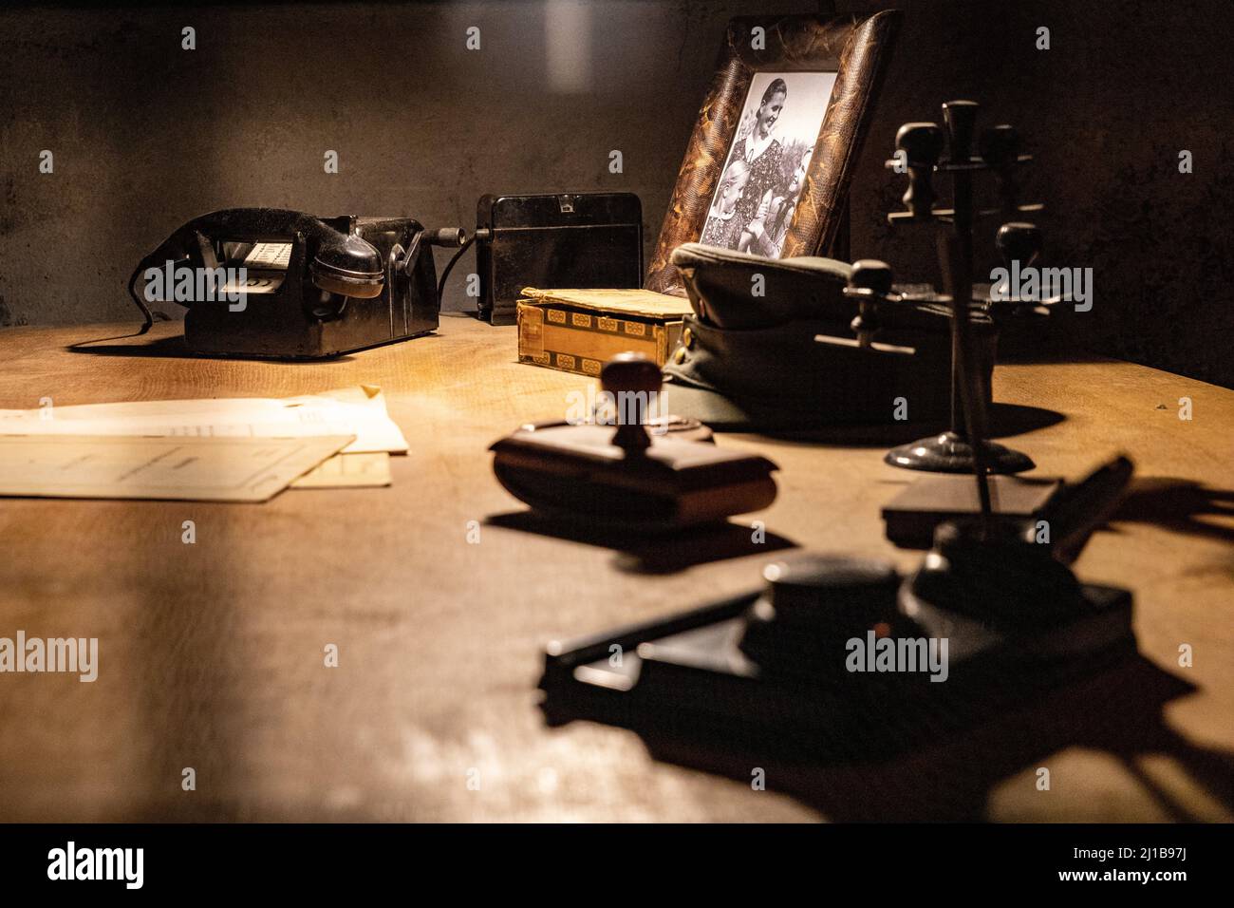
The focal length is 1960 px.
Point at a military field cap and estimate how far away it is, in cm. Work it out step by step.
Pixel: (794, 354)
Edge pixels: (682, 335), (988, 374)
Apparent span = √((988 - 682)² + (374 - 335)²) = 308 px
True span ≈ 23.1 cm
Distance = focal length × true span / apparent span = 1960 × 23.1 / 308 = 147.0 cm
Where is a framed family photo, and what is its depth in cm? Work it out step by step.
Pixel: (775, 140)
Edge pixels: (682, 293), (851, 16)
Apparent span = √((851 - 682)² + (293 - 16)²) = 324 px
True span ≈ 30.3 cm
Distance = focal length × true span / apparent span = 1960 × 30.3 / 324 = 183.3 cm
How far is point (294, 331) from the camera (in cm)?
176.4
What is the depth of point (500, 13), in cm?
217.7
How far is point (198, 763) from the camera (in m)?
0.935
